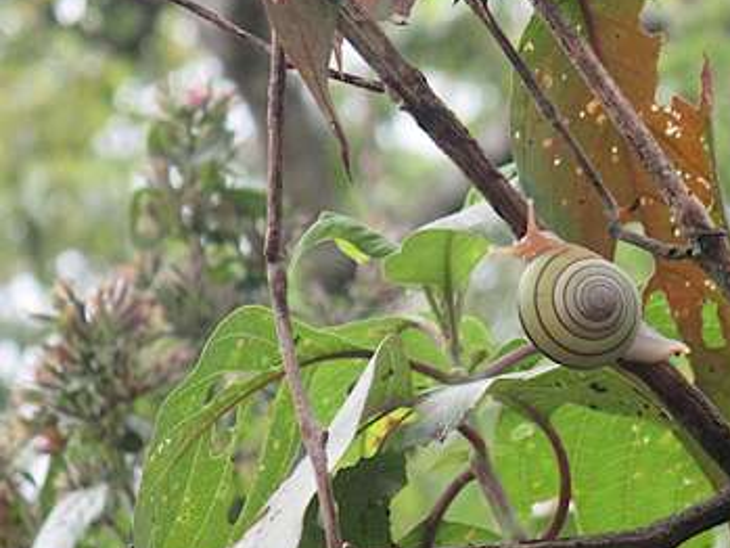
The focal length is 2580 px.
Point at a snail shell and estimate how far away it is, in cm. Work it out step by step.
Pixel: (578, 308)
Opposite edges: (528, 266), (630, 348)
Size in the image = √((630 - 528)² + (348 - 266)²) = 131 px
Actual size ≈ 2.0 cm
Distance = focal length · actual size / size in the image = 2580 · 2.0 / 131 = 39.4 cm
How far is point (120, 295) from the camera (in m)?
0.600
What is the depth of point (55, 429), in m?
0.586
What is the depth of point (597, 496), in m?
0.489
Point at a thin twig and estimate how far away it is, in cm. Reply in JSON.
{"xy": [551, 111], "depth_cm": 41.2}
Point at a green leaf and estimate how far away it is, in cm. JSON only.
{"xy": [233, 425], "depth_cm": 49.8}
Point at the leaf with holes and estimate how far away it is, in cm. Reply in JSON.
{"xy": [632, 185], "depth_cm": 45.5}
